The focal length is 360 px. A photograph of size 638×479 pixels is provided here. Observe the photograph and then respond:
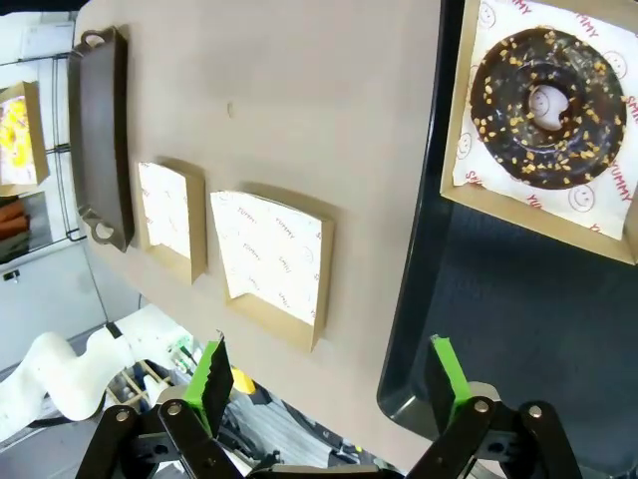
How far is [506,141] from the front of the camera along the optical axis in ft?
0.570

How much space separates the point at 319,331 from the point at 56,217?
4134 mm

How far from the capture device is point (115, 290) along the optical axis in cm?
327.2

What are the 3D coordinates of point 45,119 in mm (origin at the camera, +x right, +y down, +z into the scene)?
(-2893, -1354, 2843)

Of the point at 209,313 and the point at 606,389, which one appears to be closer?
the point at 606,389

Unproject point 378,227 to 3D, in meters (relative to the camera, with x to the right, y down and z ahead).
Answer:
(0.048, -0.017, 0.292)

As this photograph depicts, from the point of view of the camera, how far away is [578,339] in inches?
8.26

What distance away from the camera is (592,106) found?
5.45 inches

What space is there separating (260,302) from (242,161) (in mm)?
161

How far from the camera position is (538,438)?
0.071m

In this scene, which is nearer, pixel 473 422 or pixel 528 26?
pixel 473 422

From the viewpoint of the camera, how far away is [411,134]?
25.1cm

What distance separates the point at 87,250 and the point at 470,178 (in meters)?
4.348

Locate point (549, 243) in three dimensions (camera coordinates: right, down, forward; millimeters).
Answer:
(154, -3, 209)

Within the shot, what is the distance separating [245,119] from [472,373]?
31.7 cm

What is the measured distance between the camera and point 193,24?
346 mm

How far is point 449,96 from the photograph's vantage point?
0.202 meters

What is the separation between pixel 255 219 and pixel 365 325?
149mm

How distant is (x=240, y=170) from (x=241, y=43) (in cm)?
13.3

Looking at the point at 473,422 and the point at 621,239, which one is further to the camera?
the point at 621,239

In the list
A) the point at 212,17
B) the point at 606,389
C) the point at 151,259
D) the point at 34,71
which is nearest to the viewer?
the point at 606,389

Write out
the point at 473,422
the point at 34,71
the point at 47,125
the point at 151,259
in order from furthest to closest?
1. the point at 47,125
2. the point at 34,71
3. the point at 151,259
4. the point at 473,422

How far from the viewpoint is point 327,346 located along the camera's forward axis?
14.64 inches
